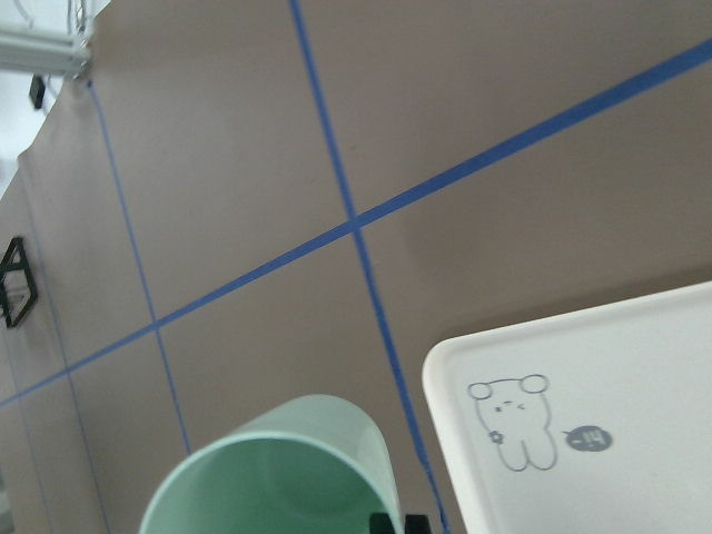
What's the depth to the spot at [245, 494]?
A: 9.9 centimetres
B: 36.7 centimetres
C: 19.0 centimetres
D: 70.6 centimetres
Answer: C: 19.0 centimetres
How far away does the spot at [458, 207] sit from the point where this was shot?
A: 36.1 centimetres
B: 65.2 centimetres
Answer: A: 36.1 centimetres
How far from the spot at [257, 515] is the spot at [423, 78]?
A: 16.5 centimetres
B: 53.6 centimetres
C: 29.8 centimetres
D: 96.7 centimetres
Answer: C: 29.8 centimetres
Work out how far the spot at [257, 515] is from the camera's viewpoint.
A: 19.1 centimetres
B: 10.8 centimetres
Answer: A: 19.1 centimetres
